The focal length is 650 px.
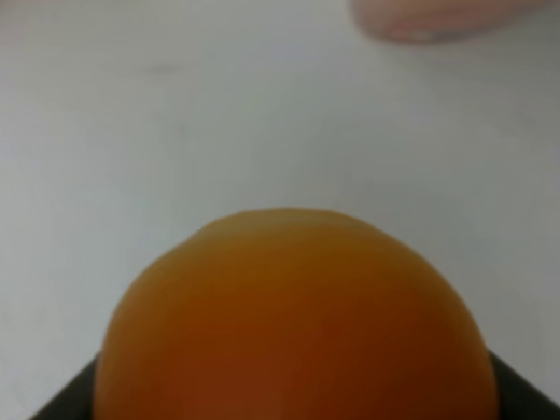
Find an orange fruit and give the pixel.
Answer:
(291,347)

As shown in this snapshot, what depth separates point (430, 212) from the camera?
0.203 m

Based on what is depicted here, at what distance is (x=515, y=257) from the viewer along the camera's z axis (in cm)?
20.7

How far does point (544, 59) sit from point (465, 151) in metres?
0.035

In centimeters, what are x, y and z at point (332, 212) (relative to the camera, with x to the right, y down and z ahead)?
(1.6, 0.1, 20.0)

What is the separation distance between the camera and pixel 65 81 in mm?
191

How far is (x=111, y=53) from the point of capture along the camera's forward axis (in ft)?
0.624

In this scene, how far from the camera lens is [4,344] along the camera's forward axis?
0.667ft

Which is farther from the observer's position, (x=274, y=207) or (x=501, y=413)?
(x=274, y=207)

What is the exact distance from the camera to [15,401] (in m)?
0.207

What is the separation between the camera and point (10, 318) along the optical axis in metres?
0.202

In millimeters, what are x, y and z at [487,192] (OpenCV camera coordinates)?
(64, -5, 203)

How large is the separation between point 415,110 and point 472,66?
0.069 feet

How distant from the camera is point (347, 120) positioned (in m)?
0.197

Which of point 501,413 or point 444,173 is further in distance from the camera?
point 444,173

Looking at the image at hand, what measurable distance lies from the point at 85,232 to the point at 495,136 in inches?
5.01

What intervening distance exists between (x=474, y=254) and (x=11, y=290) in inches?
5.63
